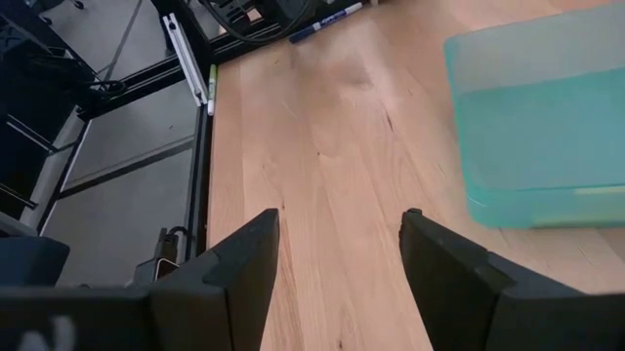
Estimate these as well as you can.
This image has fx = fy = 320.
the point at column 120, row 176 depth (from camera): 189 cm
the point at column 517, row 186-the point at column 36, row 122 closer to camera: the point at column 517, row 186
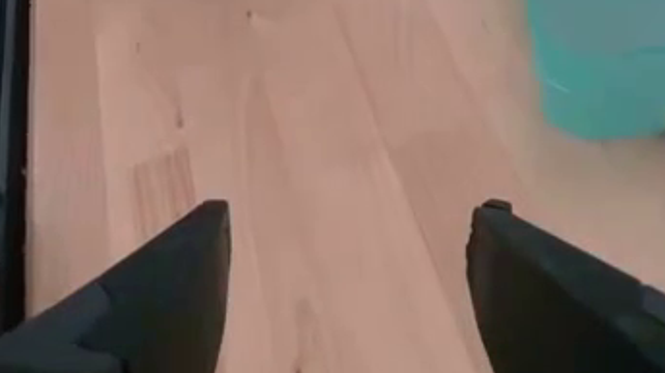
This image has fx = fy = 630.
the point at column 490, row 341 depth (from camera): 10 cm
